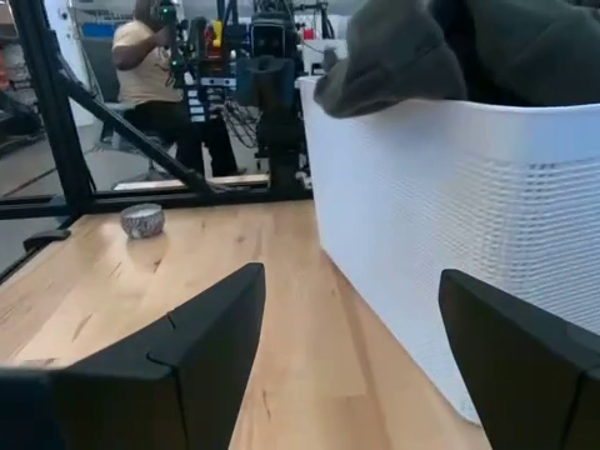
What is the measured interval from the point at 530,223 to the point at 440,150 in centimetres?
6.3

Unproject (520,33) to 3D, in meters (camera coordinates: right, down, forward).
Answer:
(0.151, -0.131, 0.271)

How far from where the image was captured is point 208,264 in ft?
1.714

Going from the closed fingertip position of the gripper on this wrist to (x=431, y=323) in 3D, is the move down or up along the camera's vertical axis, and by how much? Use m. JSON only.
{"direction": "down", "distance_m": 0.052}

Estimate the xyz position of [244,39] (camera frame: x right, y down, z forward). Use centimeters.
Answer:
(-7.1, -24.1, 52.8)

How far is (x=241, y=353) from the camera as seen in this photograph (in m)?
0.087

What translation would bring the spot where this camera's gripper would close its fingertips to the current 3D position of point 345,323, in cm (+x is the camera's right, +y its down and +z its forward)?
(3.1, 7.7, 28.6)

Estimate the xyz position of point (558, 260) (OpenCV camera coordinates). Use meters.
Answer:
(0.141, 0.019, 0.216)

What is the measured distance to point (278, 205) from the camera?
710 millimetres

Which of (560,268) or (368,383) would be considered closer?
(560,268)

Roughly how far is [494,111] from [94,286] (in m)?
0.468

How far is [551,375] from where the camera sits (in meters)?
0.062

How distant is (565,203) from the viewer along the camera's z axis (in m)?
0.200

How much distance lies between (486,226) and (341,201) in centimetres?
21.8

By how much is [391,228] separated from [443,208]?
0.077m

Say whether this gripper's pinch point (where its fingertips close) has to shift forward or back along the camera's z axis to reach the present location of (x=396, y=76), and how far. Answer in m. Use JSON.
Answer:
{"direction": "forward", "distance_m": 0.097}

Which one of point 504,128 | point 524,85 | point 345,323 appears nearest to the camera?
point 504,128

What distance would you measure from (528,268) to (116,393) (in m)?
0.221

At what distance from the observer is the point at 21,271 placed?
1.744ft

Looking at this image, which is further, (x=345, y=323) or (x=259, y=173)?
(x=259, y=173)

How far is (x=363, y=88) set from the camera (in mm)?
215

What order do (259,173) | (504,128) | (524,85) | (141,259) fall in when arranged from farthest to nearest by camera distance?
1. (259,173)
2. (141,259)
3. (524,85)
4. (504,128)

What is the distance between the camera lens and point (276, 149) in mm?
711

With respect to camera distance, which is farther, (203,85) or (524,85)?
(203,85)

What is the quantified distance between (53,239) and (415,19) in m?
0.611

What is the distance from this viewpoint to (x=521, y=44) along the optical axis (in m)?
0.271

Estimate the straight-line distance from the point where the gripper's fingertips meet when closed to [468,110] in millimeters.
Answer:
141
